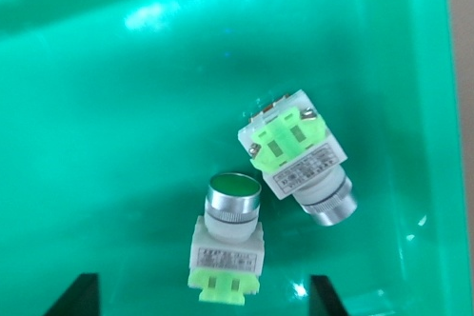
In the photo, the green tray at [99, 62] is found to the left of the gripper.
Ignoring sideways offset, the green tray at [99, 62] is ahead of the fingertips along the approach axis by 1.0 inches.
